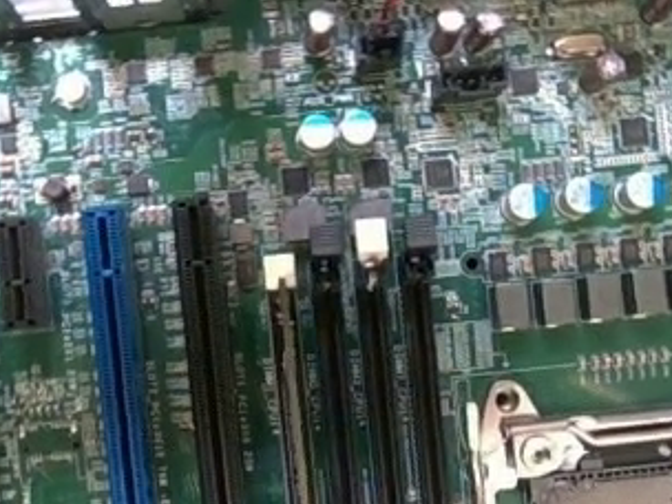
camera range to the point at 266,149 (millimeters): 206
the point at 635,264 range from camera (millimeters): 208
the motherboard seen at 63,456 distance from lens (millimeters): 195
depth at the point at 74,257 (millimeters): 200
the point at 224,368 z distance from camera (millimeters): 195
